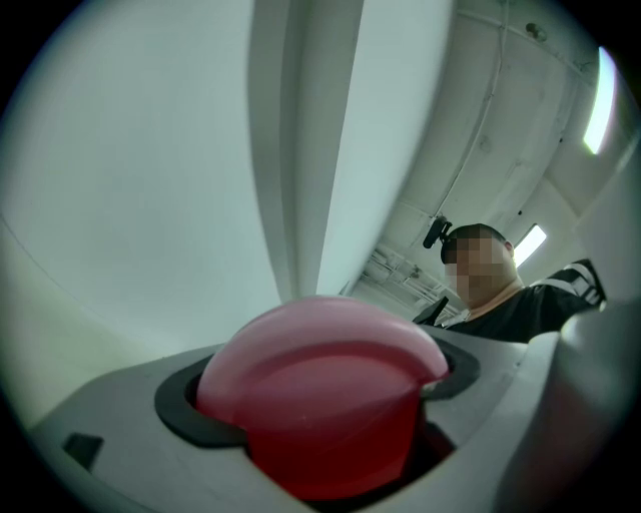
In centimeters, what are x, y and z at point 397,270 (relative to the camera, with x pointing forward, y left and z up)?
(239.3, -125.6, -24.7)

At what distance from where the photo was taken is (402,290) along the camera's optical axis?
8.579 ft

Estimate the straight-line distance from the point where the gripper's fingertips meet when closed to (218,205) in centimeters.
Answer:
40.4

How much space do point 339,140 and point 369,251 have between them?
70.42 inches

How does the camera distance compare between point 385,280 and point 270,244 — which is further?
point 385,280

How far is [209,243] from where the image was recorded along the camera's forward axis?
0.37 meters

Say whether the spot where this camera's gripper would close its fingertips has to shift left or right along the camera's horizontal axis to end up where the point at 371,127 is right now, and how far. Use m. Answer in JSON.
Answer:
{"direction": "right", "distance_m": 0.146}

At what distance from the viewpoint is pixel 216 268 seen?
1.426ft

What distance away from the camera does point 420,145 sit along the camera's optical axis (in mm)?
1156

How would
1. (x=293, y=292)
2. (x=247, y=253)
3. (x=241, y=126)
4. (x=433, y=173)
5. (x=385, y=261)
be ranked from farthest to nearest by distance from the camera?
(x=385, y=261)
(x=433, y=173)
(x=293, y=292)
(x=247, y=253)
(x=241, y=126)

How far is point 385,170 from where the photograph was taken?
2.367 ft

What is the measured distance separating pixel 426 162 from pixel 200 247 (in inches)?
79.81

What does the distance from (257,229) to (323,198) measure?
0.25 m

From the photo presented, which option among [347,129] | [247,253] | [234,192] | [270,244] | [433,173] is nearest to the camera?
[347,129]

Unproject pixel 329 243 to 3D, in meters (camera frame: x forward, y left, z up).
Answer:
(0.649, -0.028, 0.049)

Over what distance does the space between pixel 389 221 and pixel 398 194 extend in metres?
0.57

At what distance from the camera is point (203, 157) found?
0.800 ft

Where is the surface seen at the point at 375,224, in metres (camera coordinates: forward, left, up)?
(1.316, -0.477, 0.276)

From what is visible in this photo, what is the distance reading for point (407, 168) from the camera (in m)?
1.19

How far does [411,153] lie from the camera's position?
40.02 inches

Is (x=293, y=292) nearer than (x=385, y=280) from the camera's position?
Yes

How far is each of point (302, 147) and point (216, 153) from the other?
249 mm

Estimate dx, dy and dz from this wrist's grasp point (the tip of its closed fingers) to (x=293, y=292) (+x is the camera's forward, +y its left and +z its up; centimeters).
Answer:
(98.3, 21.9, -21.9)

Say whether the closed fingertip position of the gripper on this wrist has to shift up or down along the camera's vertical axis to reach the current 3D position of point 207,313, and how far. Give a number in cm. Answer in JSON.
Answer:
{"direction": "down", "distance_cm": 17.0}

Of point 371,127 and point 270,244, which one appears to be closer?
point 371,127

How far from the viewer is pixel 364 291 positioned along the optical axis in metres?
2.84

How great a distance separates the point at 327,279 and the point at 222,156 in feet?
2.71
